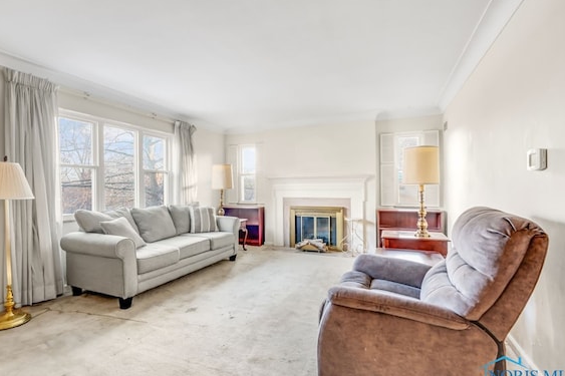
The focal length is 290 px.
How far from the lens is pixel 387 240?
3.14 metres

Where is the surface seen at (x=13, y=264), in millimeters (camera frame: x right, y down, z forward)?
(-2485, 706, 2575)

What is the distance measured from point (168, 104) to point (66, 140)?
145 centimetres

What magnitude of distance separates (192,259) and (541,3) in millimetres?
3695

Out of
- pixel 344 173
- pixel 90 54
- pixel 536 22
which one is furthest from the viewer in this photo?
pixel 344 173

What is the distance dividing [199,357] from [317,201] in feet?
12.2

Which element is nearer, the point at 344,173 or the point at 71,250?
the point at 71,250

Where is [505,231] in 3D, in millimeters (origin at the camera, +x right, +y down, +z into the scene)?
(912, 178, 1236)

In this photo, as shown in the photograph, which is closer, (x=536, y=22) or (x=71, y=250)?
(x=536, y=22)

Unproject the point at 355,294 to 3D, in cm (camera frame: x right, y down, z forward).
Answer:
(34, 50, 139)

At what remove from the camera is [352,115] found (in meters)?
4.99

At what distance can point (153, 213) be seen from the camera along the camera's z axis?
12.5 ft

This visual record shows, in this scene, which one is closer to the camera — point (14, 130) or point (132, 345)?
point (132, 345)

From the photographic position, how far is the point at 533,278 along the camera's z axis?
1.19 meters

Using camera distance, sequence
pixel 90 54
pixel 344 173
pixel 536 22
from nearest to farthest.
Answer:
pixel 536 22 < pixel 90 54 < pixel 344 173

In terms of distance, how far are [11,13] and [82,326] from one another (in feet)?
7.91

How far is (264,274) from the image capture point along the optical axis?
3789mm

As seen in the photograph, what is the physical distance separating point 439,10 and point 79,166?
12.8 feet

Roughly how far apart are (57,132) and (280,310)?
118 inches

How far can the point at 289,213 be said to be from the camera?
553 cm

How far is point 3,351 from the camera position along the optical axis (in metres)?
1.93

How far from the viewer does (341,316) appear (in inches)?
55.3

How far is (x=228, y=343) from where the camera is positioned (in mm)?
2084
